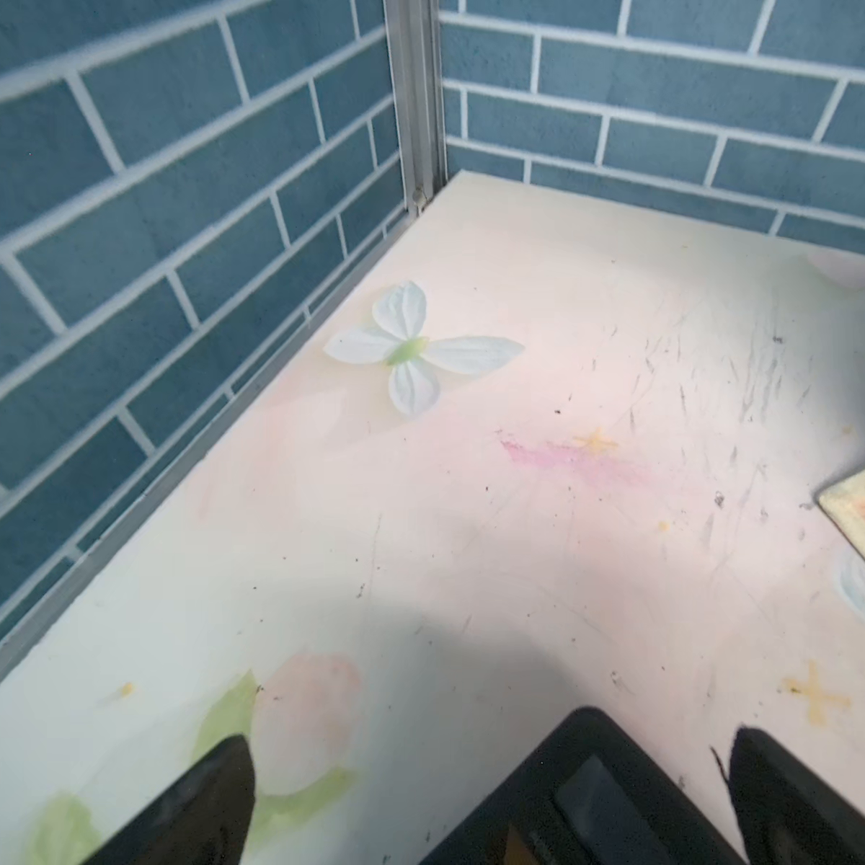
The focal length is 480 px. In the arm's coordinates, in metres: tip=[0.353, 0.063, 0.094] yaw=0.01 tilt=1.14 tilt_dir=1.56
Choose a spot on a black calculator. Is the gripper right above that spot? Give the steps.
Black calculator: pixel (582, 809)
Where the gripper would land: (474, 806)
Offset right in the image ≈ 0.029 m
Offset up in the image ≈ -0.004 m
Image right, in the arm's axes = (cos(yaw), sin(yaw)) = (cos(0.01), sin(0.01)) = (1.000, 0.010)
Image up, in the arm's axes = (-sin(yaw), cos(yaw)) = (-0.010, 1.000)
Move = offset right × image right + offset up × image up = 0.029 × (1.000, 0.010) + (-0.004) × (-0.010, 1.000) = (0.029, -0.004) m
Target = tip + move = (0.353, 0.063) + (0.029, -0.004) = (0.382, 0.059) m
Distance to move = √(0.029² + (-0.004)²) = 0.029 m
Lined up (within 0.02 m)? 0.029 ≥ 0.02, so no
